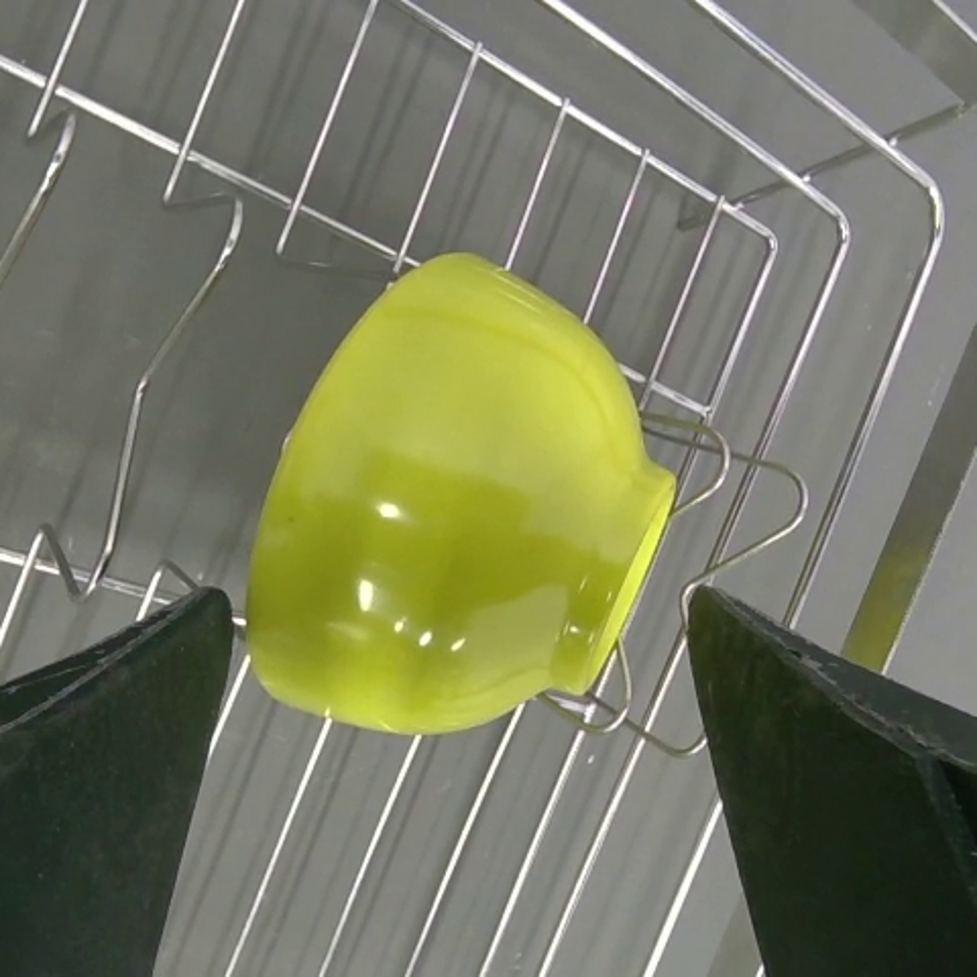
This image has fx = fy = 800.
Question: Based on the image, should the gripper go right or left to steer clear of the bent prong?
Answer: left

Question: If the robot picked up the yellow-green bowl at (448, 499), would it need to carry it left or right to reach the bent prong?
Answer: right

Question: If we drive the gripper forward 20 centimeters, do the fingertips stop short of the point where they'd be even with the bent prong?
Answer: no

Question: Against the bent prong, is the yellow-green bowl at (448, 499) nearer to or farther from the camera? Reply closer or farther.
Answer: closer

